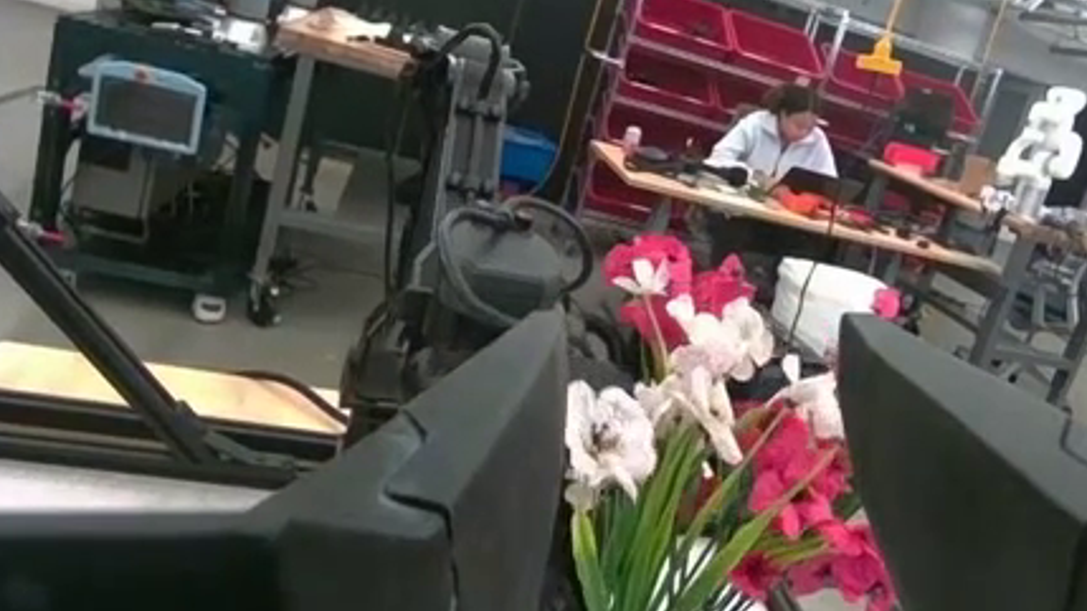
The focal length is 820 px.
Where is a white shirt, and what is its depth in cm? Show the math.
Pixel: (753, 145)
Opposite edges: (725, 133), (836, 162)
Apparent size = √((836 - 725)² + (162 - 133)²) = 115 px
Real size ≈ 51.9 cm
Distance = focal length · real size / apparent size = 820 · 51.9 / 115 = 370.1 cm
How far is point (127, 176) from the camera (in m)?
2.551
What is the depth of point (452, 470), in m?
0.063
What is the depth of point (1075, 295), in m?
3.796
